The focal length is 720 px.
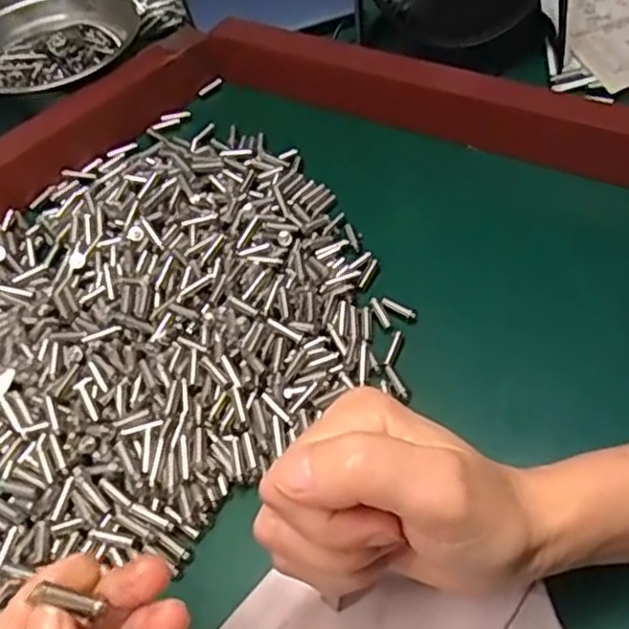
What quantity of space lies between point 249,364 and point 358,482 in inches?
6.72

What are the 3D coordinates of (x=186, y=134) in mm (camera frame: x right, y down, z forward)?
(-90, -127, 517)

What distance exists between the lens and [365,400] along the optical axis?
22.4 cm

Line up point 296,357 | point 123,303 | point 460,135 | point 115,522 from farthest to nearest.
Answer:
point 460,135 > point 123,303 > point 296,357 > point 115,522

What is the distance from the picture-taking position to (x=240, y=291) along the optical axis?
1.278 feet

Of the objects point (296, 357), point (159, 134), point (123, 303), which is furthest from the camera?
point (159, 134)

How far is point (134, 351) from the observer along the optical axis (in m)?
0.372

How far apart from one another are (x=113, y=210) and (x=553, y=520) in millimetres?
324

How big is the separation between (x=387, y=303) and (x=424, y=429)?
168 millimetres

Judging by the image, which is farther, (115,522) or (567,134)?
(567,134)

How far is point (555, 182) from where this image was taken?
1.433 feet

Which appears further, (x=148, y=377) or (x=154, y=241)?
(x=154, y=241)

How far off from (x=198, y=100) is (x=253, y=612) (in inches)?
14.55

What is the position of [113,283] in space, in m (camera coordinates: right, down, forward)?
(-0.110, -0.017, 0.404)

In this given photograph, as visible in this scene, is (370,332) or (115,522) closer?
(115,522)

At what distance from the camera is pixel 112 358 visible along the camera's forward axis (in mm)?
373

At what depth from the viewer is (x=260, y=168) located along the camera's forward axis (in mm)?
463

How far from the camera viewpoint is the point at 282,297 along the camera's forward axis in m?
0.374

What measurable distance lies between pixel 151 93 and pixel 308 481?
387mm

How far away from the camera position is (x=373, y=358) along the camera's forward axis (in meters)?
0.356

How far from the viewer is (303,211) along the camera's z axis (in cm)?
43.7

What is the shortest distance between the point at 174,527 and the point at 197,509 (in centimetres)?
1.2

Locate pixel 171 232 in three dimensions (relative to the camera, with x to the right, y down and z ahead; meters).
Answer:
(-0.082, -0.048, 0.425)
